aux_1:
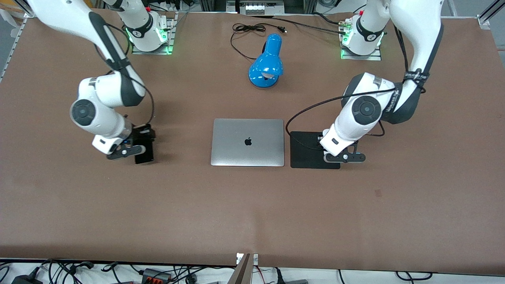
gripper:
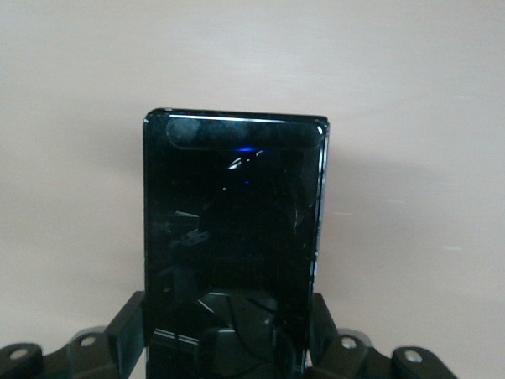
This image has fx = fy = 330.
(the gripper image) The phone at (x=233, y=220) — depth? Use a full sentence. The distance from the camera to the phone at (x=233, y=220) comes out to 12.9cm.
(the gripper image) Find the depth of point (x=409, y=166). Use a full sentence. Measured from the camera, point (x=409, y=166) is 20.1cm away.
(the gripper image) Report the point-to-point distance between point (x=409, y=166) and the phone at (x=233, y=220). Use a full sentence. The distance separating point (x=409, y=166) and the phone at (x=233, y=220) is roughly 13.0cm.
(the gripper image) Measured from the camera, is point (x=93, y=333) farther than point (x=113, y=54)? no
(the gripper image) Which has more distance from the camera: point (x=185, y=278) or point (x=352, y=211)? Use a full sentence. Between point (x=352, y=211) and point (x=185, y=278), the one lying at greater depth is point (x=352, y=211).
